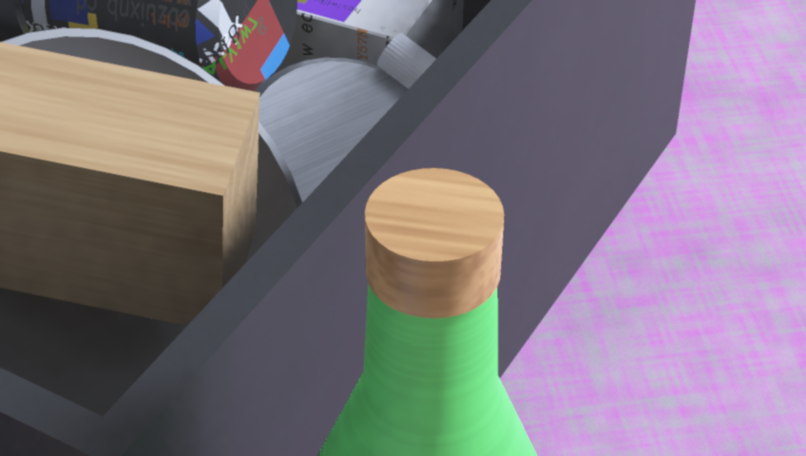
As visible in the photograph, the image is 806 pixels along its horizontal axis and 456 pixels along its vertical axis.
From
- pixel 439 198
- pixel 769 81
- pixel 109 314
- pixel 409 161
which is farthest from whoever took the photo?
pixel 769 81

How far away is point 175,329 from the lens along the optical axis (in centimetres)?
58.6

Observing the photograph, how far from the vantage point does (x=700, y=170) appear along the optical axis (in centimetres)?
73.5

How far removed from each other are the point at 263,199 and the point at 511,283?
0.10 m

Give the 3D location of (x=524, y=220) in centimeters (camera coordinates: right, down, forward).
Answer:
(4.3, -0.3, 60.0)

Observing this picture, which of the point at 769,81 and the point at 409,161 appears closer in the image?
the point at 409,161

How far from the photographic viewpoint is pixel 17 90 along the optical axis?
50.8cm

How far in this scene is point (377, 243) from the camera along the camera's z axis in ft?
1.18

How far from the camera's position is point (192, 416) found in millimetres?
420

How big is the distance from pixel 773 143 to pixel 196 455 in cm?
39.7

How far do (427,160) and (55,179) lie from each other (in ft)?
0.36

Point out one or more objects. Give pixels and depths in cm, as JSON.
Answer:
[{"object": "cap", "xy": [405, 60], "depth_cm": 64.5}]

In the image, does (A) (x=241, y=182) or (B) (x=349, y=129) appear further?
(B) (x=349, y=129)

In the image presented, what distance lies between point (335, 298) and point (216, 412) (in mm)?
58

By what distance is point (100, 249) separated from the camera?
0.52 m

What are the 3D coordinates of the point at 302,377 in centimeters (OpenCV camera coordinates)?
(-2.8, 4.2, 47.3)

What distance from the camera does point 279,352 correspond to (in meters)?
0.45

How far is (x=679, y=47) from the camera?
0.70 meters
